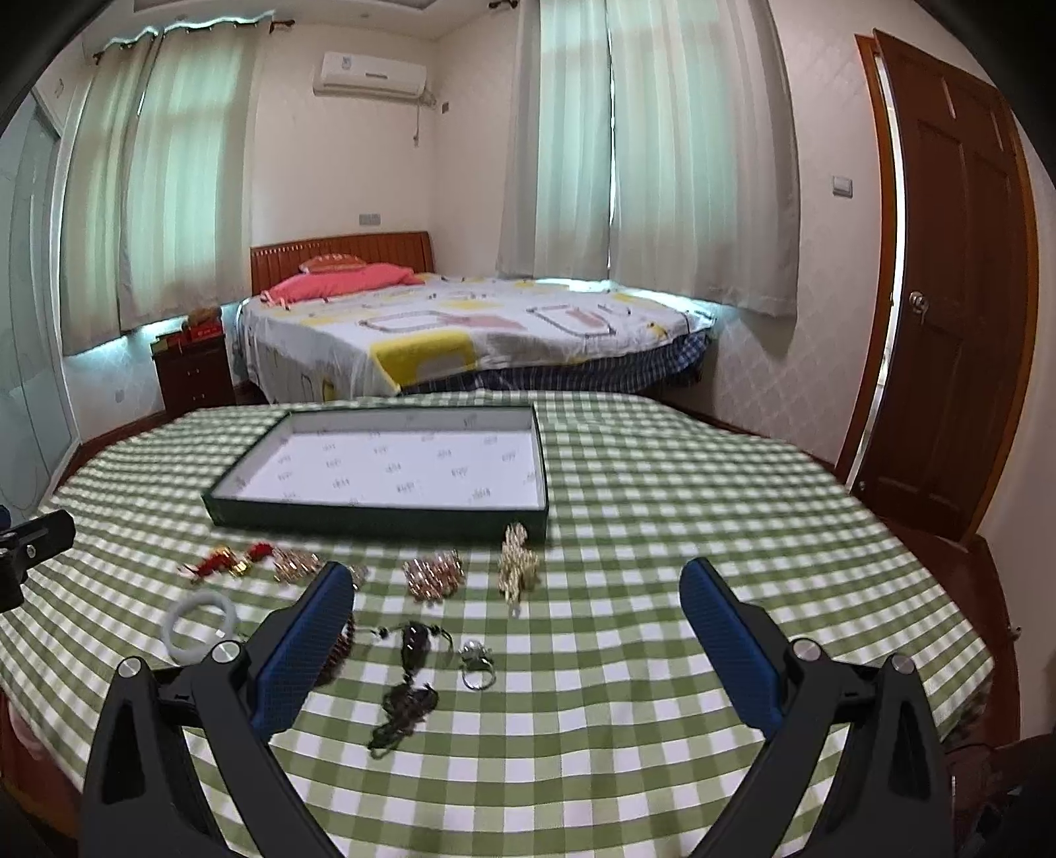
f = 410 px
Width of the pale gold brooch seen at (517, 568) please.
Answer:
2.9 centimetres
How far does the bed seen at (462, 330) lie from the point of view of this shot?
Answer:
81.2 centimetres
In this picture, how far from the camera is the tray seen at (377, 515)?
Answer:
31.0 centimetres
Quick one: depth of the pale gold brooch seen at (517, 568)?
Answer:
27.6 centimetres
